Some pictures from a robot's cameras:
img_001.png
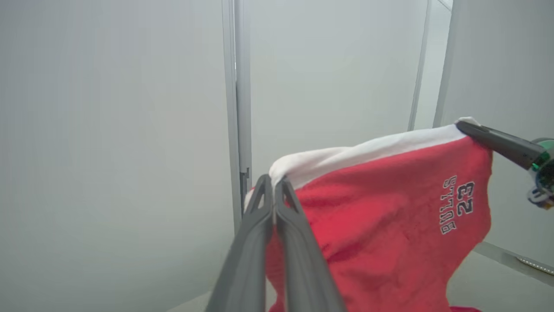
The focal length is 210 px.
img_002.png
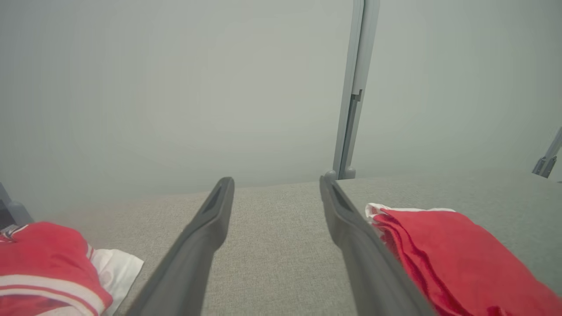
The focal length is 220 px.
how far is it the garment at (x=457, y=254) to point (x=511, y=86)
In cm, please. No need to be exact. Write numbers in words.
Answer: Ninety-one centimetres
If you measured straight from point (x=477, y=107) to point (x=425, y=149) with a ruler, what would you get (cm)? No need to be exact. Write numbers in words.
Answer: Twenty-three centimetres
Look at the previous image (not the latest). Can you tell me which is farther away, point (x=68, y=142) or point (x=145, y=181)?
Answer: Point (x=145, y=181)
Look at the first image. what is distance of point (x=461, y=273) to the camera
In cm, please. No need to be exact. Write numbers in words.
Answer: Forty-three centimetres
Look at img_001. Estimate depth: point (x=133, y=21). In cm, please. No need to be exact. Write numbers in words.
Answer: Forty-two centimetres
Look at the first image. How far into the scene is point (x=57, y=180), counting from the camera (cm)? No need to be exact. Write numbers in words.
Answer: Forty-one centimetres
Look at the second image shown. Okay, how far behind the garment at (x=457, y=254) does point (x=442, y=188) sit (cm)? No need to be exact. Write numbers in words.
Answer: Twenty centimetres
